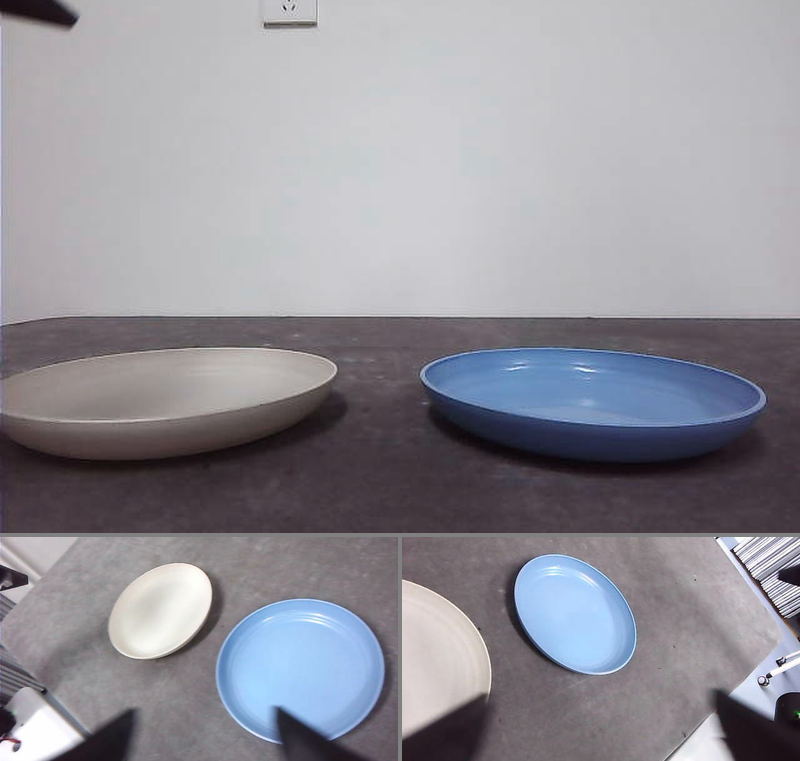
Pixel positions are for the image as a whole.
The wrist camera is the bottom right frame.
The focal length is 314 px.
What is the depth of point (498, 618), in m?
0.392
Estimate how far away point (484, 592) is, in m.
0.401
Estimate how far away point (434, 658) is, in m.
0.323
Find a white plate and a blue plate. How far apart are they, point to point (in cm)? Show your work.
White plate: at (424, 657), depth ≈ 31.9 cm
Blue plate: at (575, 613), depth ≈ 46.5 cm
Gap in the image plane ≈ 14.8 cm
Depth gap = 46.5 − 31.9 = 14.6 cm
Total distance = √(gap in the image plane² + depth gap²) = √(14.8² + 14.6²) = 20.8 cm
